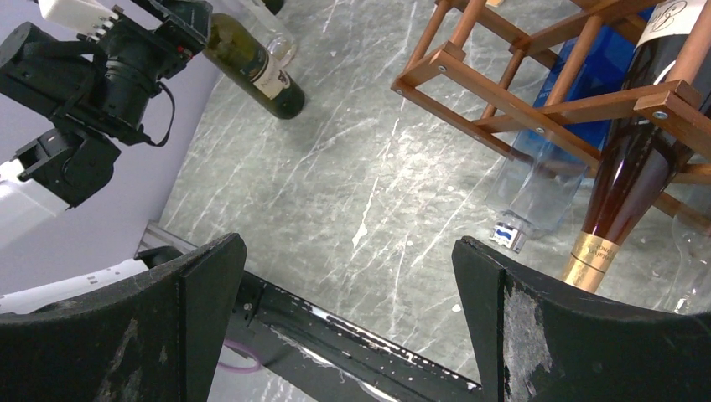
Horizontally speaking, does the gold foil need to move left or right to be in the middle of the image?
left
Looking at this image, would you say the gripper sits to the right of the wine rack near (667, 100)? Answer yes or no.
No
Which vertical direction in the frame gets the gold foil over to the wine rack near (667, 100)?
up
